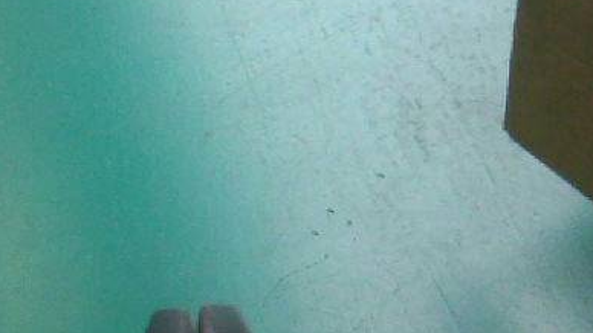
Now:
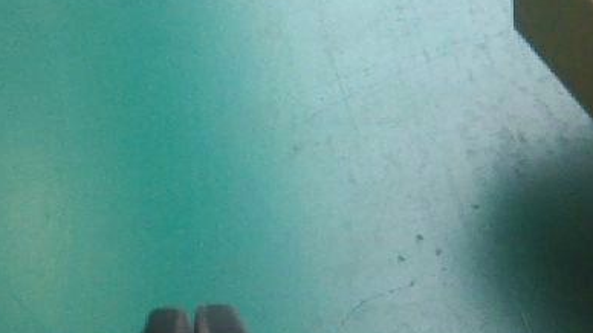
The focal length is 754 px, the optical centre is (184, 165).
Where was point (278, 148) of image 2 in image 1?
[190, 136]
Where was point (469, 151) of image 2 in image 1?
[372, 122]
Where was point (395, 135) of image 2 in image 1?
[301, 112]
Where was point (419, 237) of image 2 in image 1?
[330, 210]
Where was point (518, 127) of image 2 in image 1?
[415, 94]
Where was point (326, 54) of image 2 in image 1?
[229, 38]
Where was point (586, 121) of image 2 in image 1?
[477, 82]
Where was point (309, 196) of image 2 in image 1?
[223, 180]
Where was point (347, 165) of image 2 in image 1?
[257, 147]
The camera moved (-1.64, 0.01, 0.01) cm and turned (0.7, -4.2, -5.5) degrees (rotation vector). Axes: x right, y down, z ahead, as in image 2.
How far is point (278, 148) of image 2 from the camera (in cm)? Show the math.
Match in image 1: (190, 136)
Lens distortion: small
With the camera's turn undone = (190, 136) rotated by (-0.7, 4.2, 5.5) degrees = (248, 148)
Shift in x = 248 − 278 = -30 px
Pixels from centre = 248 − 184 = 64 px
Depth = (focal length × move right − pixels from centre × move ahead) ÷ shift = (754 × (-1.64) − 64 × 0.01) ÷ (-30) = (-1236.56 − 0.64) ÷ (-30) = -1237.2 ÷ (-30) = 41.2 cm
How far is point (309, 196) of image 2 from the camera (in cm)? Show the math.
Match in image 1: (223, 180)
Lens distortion: small
With the camera's turn undone = (223, 180) rotated by (-0.7, 4.2, 5.5) degrees = (277, 196)
Shift in x = 277 − 309 = -32 px
Pixels from centre = 277 − 184 = 93 px
Depth = (focal length × move right − pixels from centre × move ahead) ÷ shift = (754 × (-1.64) − 93 × 0.01) ÷ (-32) = (-1236.56 − 0.93) ÷ (-32) = -1237.49 ÷ (-32) = 38.7 cm
